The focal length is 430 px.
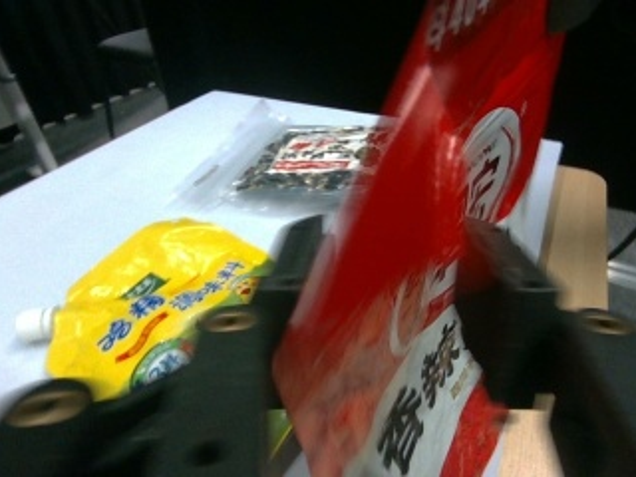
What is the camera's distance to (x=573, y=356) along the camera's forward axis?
0.065 meters

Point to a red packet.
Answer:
(428,247)

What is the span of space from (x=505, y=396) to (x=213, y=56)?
1336 mm

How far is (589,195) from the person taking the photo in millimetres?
427

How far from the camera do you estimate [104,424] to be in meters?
0.061

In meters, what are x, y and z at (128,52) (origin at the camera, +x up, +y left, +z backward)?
(0.677, 0.686, -1.621)

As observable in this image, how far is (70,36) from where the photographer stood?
196.0 cm

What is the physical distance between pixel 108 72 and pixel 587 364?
247.6cm

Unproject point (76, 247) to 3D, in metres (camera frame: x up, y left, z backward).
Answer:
(-0.008, 0.204, -0.382)

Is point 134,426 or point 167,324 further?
point 167,324

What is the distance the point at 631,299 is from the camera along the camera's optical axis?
107.0cm

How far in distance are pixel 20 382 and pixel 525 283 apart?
12.13 inches

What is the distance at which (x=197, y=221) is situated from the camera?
369 mm

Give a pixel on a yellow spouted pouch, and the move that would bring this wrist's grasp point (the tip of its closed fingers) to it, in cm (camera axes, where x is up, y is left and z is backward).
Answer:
(146,303), offset (-3.5, 13.2, -18.3)

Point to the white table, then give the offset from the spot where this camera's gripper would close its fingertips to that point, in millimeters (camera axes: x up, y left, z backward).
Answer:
[50,213], offset (31, 270, -314)

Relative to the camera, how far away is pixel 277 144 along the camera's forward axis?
0.485 m

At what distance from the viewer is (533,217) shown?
1.228 feet

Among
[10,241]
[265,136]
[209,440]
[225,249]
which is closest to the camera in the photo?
[209,440]

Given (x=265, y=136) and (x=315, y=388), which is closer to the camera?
(x=315, y=388)

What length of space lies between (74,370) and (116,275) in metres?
0.080
